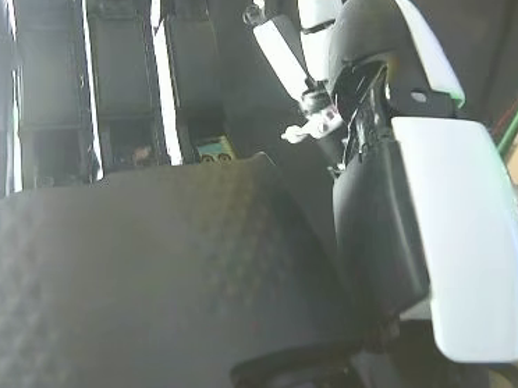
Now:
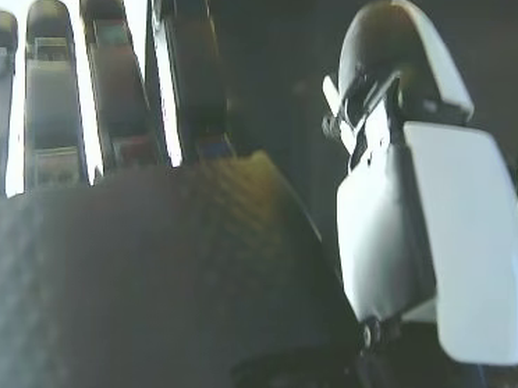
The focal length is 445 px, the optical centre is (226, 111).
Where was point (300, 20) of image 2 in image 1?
out of view
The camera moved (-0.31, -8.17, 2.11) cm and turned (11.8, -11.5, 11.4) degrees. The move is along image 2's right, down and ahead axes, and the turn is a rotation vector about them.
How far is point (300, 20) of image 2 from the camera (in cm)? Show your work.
Same point in image 1: out of view, so can't triangulate
Depth ≈ 80.3 cm
